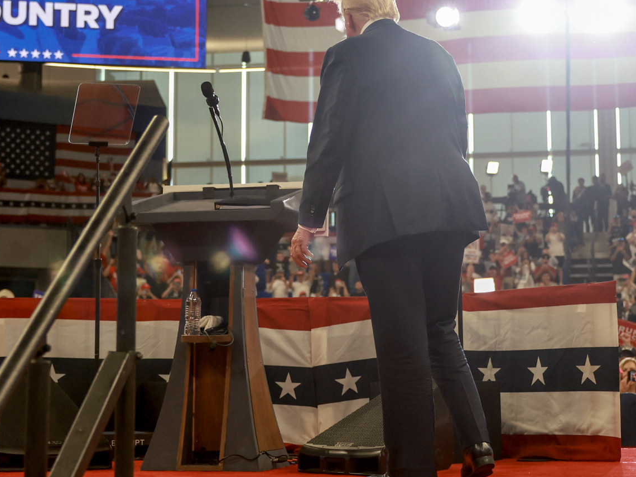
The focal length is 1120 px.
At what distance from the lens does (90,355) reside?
5.21 meters

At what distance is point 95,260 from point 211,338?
0.59 metres

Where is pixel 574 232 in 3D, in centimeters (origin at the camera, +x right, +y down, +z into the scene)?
(302, -8, 1327)

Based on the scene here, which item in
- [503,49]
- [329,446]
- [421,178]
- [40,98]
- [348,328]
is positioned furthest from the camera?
[40,98]

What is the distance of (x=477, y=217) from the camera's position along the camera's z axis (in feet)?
10.3

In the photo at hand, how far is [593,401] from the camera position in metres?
4.49

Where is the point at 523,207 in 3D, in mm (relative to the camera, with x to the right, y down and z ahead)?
(3026, -467, 16537)

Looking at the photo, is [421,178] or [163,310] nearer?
[421,178]

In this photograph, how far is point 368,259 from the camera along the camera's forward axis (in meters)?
3.10

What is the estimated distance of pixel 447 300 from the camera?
323 centimetres

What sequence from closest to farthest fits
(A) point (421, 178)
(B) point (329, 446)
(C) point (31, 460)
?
(C) point (31, 460)
(A) point (421, 178)
(B) point (329, 446)

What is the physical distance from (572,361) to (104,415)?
9.33 ft

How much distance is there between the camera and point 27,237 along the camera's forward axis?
18757mm

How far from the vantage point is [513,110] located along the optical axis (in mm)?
12480

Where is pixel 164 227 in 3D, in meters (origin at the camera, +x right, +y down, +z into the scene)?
(-0.54, -0.04, 3.94)

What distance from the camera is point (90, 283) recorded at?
15301mm

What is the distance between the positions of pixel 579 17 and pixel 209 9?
31.8 feet

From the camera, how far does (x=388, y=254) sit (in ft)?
10.1

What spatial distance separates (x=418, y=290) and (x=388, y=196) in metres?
0.27

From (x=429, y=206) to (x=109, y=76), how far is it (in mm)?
19094

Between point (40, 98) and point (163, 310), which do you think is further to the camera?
point (40, 98)

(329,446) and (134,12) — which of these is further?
(134,12)

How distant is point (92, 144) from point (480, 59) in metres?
8.56
